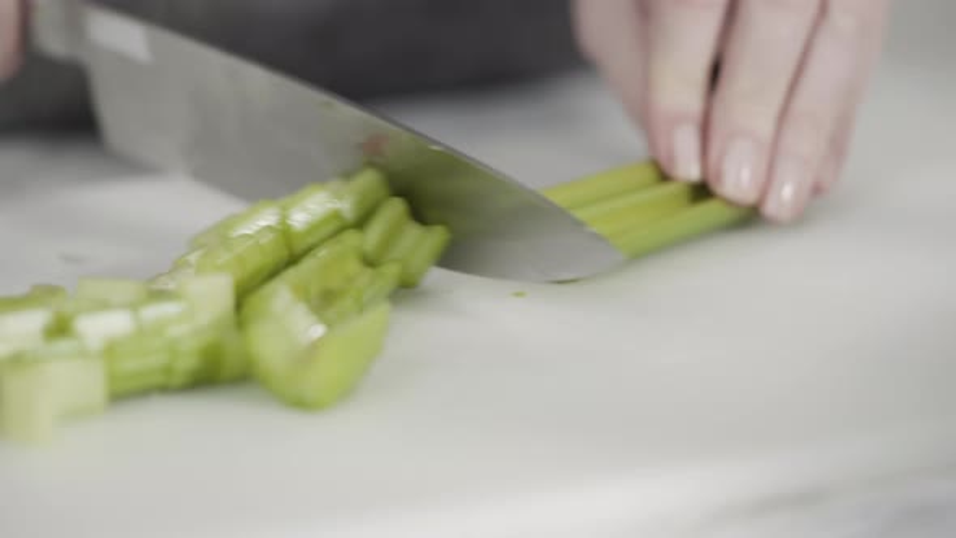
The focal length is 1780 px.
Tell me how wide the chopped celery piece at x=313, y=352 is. It's about 1.0 inches across.
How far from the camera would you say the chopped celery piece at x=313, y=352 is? 17.1 inches from the camera.
